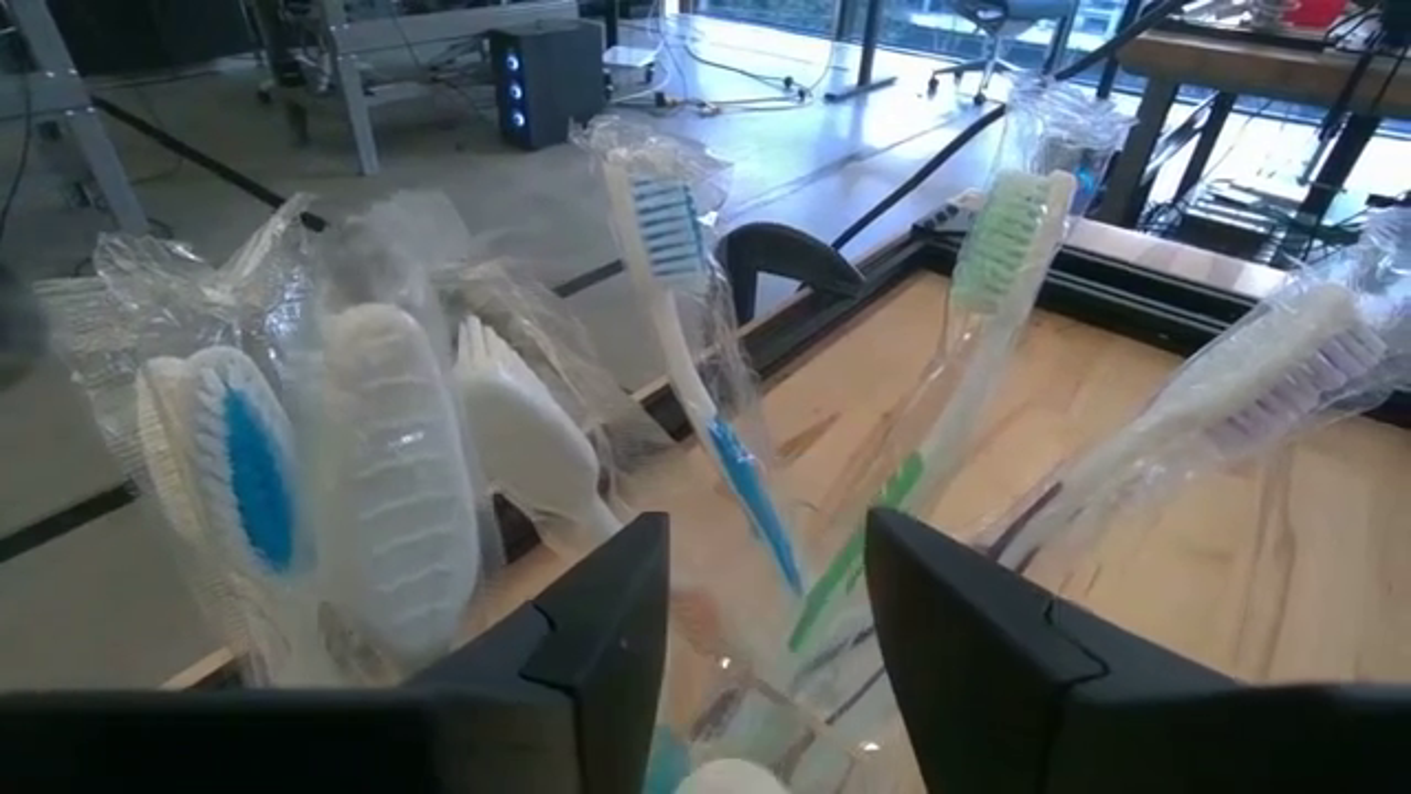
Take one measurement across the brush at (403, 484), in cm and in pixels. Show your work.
Real size: about 1.6 cm
Edges: (321, 496), (467, 476)
Size in the image = sqrt((467 - 321)^2 + (496 - 476)^2) = 147 px
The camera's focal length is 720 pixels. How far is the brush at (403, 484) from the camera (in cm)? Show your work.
Depth = focal length * real size / size in the image = 720 * 1.6 / 147 = 7.8 cm
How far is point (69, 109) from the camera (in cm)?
209.3
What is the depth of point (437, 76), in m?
3.482
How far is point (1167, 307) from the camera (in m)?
0.442
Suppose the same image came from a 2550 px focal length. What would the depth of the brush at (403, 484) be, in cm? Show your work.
Depth = focal length * real size / size in the image = 2550 * 1.6 / 147 = 27.8 cm
